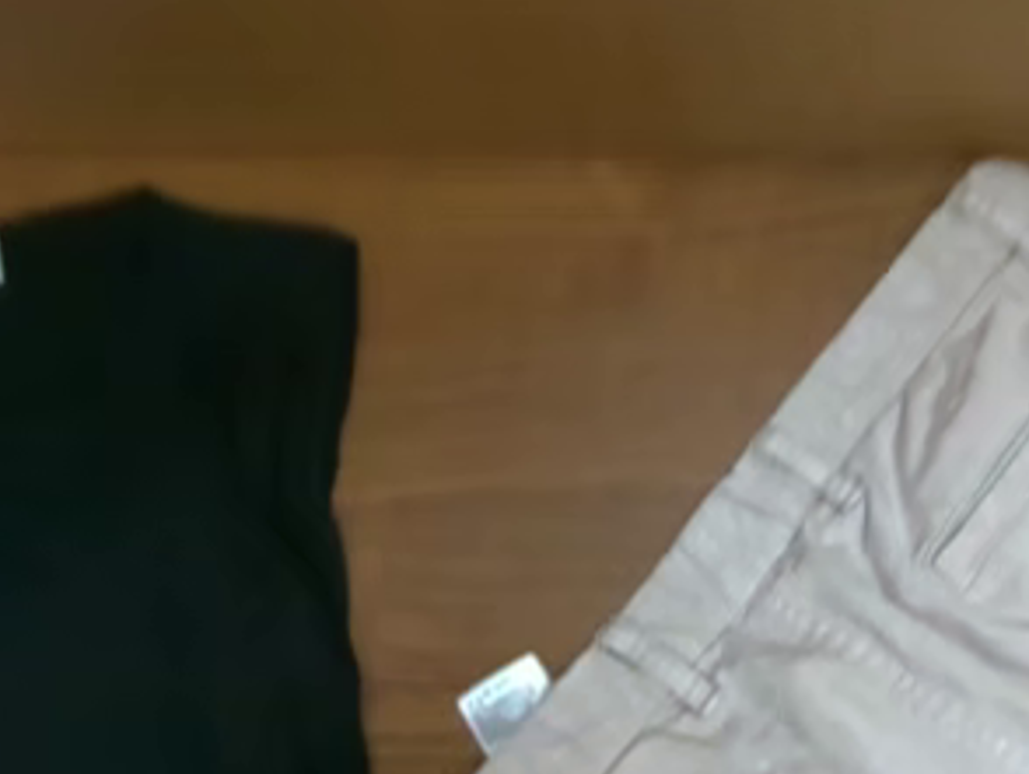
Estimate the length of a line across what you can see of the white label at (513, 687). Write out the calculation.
Real size ≈ 3.8 cm
Endpoints: (473, 729), (539, 662)
Size in pixels = sqrt((539 - 473)^2 + (729 - 662)^2) = 94 px
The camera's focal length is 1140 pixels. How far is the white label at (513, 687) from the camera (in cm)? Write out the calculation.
Distance from the camera = focal length * real size / size in pixels = 1140 * 3.8 / 94 = 46.1 cm
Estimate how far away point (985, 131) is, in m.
0.518
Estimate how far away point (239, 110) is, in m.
0.509
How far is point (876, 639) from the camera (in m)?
0.474
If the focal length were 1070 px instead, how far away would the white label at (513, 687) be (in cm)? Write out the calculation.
Distance from the camera = focal length * real size / size in pixels = 1070 * 3.8 / 94 = 43.3 cm
